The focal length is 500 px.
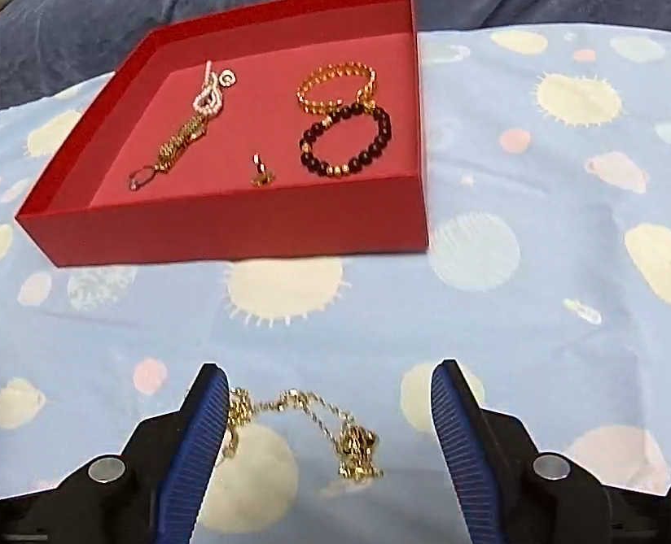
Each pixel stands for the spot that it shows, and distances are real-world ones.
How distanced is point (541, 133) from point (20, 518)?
1.017 feet

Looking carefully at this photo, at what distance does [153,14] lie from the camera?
79.7 cm

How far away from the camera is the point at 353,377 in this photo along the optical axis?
0.214m

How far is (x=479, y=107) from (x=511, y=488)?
28.4cm

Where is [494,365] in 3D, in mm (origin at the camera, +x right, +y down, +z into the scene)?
(67, 40, 203)

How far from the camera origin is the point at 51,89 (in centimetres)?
91.9

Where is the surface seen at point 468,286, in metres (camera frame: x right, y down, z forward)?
(0.062, 0.007, 0.230)

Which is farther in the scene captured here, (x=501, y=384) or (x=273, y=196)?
(x=273, y=196)

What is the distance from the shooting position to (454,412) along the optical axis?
10.3 cm

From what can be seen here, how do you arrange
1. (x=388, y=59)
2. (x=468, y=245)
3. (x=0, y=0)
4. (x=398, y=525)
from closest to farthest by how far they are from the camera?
1. (x=398, y=525)
2. (x=468, y=245)
3. (x=388, y=59)
4. (x=0, y=0)

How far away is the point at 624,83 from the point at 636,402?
9.56 inches

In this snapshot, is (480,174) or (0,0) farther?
(0,0)

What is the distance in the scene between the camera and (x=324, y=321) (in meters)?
0.234

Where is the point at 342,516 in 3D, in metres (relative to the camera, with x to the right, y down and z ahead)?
(0.003, 0.094, 0.177)

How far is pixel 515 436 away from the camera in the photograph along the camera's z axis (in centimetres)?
8.8

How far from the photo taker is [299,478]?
0.189m

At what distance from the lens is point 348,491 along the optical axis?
18.2cm

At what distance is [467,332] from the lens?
0.216 meters

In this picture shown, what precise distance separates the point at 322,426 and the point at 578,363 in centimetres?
11.1

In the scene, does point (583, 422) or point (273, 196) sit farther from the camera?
point (273, 196)

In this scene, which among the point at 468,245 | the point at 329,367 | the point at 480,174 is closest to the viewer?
the point at 329,367

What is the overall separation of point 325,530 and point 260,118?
0.909 feet

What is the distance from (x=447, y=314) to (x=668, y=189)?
0.504 ft
